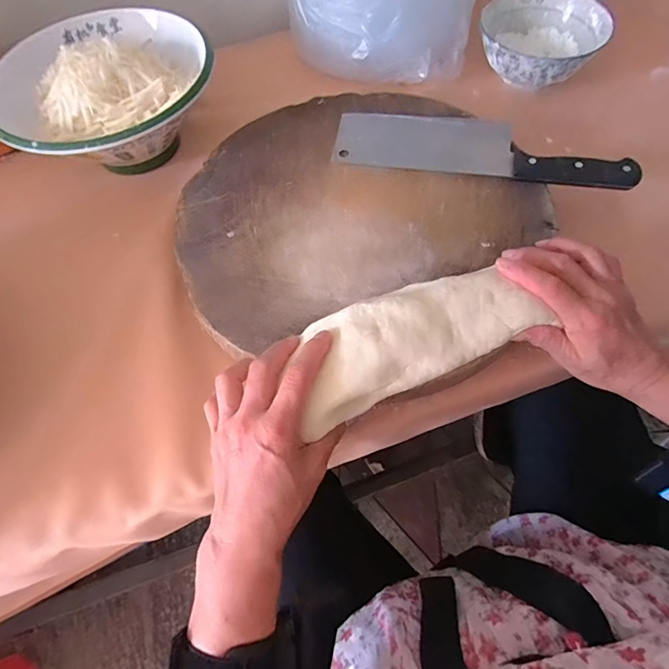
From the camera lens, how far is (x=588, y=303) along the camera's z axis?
1.038ft

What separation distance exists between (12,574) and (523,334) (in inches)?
17.19

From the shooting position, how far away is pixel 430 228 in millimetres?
396

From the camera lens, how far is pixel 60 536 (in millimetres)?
330

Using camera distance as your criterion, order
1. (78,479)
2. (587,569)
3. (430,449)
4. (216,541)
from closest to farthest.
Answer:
(216,541) → (587,569) → (78,479) → (430,449)

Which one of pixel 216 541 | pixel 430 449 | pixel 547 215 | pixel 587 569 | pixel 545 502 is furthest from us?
pixel 430 449

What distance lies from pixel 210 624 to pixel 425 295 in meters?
0.25

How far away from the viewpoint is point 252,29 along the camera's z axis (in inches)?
25.14

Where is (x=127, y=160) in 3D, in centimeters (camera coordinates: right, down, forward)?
(-22.6, -19.0, 45.6)

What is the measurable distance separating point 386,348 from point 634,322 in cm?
19.5

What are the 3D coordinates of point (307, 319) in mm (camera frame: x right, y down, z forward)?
(-23, -13, 358)

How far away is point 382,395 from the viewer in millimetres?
306

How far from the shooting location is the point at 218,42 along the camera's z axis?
633 mm

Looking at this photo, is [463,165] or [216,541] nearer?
[216,541]

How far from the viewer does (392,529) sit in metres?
0.96

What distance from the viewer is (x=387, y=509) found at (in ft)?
3.22

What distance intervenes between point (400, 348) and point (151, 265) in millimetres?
293

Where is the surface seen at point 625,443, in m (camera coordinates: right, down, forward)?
(0.319, 0.119, 0.466)

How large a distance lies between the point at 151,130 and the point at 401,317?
0.31 m

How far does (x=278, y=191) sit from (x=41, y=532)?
1.180 feet

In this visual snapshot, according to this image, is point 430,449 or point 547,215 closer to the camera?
point 547,215

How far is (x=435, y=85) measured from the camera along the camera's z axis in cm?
53.0

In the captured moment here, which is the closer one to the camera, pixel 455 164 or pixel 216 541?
pixel 216 541
